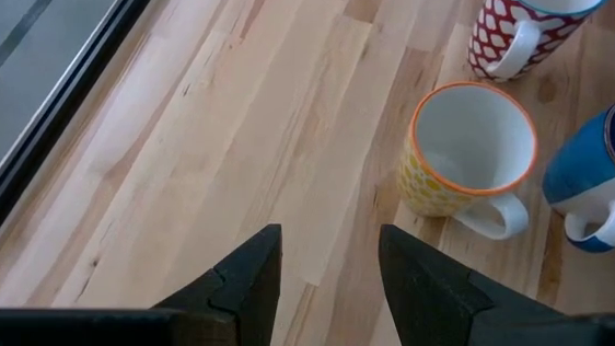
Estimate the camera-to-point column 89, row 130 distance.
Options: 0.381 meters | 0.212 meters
0.381 meters
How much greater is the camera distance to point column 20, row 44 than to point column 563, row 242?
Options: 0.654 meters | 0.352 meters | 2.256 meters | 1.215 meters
1.215 meters
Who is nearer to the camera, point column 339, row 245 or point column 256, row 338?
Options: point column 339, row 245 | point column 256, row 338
point column 256, row 338
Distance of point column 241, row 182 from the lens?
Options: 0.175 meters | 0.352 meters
0.352 meters
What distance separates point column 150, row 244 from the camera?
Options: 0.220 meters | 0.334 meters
0.334 meters
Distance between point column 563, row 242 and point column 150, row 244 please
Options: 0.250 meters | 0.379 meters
0.379 meters
